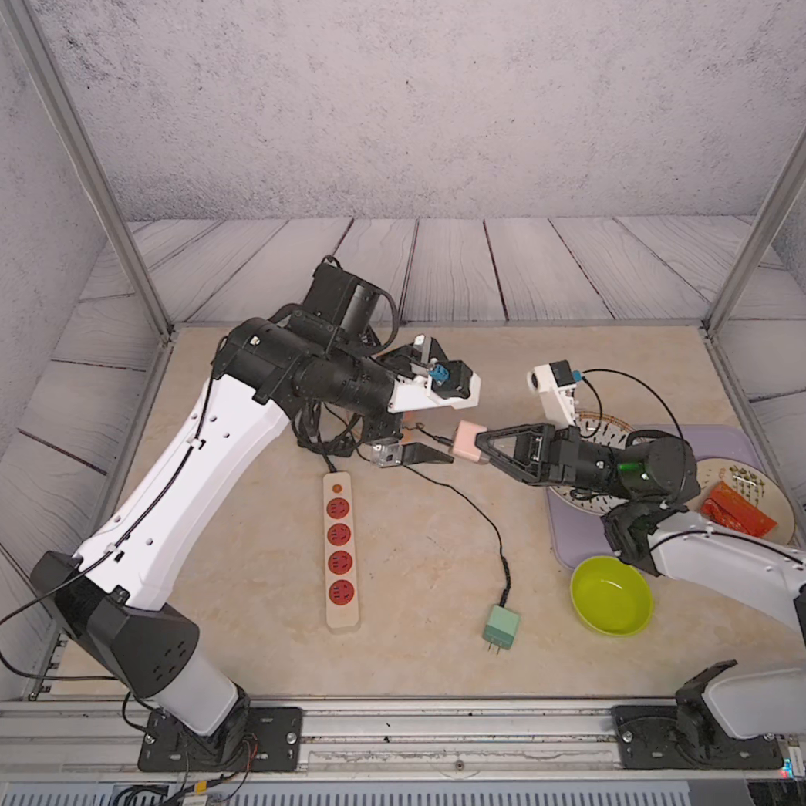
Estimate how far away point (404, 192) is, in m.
1.04
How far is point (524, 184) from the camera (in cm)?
102.5
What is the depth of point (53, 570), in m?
0.42
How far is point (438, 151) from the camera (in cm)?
97.9
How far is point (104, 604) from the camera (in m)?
0.40
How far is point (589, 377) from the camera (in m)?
0.69
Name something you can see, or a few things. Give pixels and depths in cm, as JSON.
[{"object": "lime green bowl", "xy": [613, 598], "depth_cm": 86.6}]
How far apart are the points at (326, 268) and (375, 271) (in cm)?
63.2
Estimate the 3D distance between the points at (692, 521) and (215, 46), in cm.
89.5
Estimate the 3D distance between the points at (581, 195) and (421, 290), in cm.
36.0
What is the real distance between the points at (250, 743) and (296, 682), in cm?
8.8
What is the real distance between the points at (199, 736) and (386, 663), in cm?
26.8
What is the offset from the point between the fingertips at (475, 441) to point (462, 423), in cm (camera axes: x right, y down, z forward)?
-1.4, -2.0, 0.3
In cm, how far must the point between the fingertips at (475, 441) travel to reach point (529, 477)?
7.1
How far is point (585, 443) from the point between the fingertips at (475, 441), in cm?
12.8
